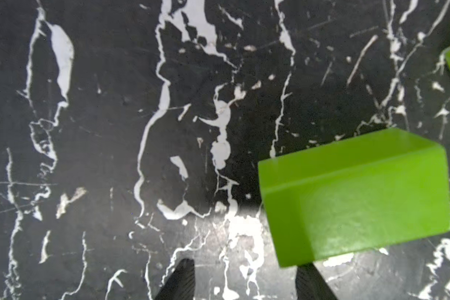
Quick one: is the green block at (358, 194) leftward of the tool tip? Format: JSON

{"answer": false}

